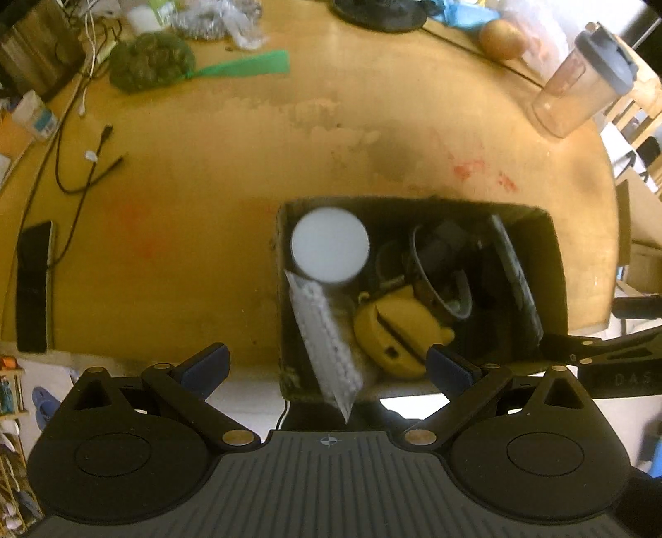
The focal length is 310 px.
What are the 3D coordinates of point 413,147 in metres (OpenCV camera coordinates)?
(0.094, -0.140, 0.306)

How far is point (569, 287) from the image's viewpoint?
292mm

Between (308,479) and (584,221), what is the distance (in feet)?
1.516

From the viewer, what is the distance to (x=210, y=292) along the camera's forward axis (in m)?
0.264

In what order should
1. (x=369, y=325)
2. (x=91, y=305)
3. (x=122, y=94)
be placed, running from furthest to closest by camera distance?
(x=122, y=94)
(x=91, y=305)
(x=369, y=325)

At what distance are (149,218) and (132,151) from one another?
3.91 inches

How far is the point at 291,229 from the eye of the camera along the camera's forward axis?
211mm

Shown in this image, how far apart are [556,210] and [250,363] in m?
0.399

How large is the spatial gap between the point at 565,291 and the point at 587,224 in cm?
21.7

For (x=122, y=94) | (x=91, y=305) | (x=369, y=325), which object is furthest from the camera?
(x=122, y=94)

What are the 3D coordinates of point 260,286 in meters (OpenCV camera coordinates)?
(-0.059, 0.009, 0.268)

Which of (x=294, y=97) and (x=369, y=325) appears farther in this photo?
(x=294, y=97)

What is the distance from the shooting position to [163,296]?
0.260 metres

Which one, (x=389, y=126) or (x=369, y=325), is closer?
(x=369, y=325)

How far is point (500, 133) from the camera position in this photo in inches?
12.73

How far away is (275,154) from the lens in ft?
0.963

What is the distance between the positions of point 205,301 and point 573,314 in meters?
0.412

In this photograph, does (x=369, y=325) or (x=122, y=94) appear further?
(x=122, y=94)

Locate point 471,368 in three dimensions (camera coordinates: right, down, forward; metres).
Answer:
(0.052, 0.033, 0.099)

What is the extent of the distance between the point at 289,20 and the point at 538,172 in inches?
16.37

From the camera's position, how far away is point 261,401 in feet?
0.819

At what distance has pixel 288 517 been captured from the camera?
39 millimetres

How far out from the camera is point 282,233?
20.3cm
